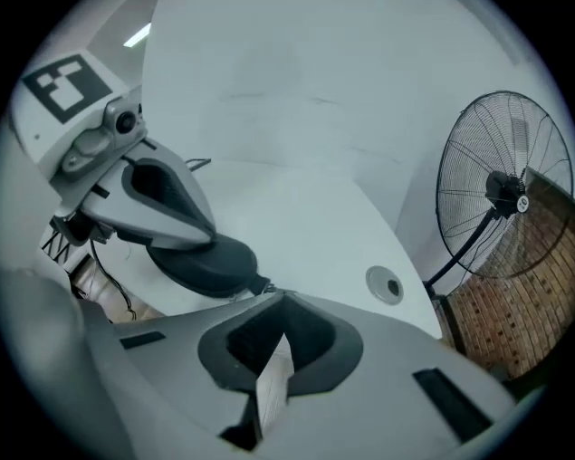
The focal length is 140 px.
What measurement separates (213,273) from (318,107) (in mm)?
607

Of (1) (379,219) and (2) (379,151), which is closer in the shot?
(1) (379,219)

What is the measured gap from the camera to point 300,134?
0.474 meters

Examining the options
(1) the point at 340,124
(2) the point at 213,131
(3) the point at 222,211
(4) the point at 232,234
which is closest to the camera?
(4) the point at 232,234

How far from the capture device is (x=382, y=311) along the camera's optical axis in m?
0.141

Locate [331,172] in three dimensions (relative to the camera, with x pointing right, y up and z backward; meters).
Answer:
(0.194, 0.250, -0.553)

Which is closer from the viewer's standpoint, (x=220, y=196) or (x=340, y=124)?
(x=220, y=196)

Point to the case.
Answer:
[201,265]

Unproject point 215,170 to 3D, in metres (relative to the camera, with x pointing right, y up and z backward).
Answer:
(-0.269, 0.222, -0.454)

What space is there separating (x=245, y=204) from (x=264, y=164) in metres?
0.341

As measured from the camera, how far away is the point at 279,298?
0.105 m

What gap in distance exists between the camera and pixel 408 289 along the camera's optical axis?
165 mm

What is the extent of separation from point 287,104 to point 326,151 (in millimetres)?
242

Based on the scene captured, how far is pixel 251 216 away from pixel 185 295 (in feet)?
0.580

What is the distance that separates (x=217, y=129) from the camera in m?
0.481

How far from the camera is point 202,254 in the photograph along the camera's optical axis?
0.107 m

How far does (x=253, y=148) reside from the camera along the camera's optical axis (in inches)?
20.75

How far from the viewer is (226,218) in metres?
0.253
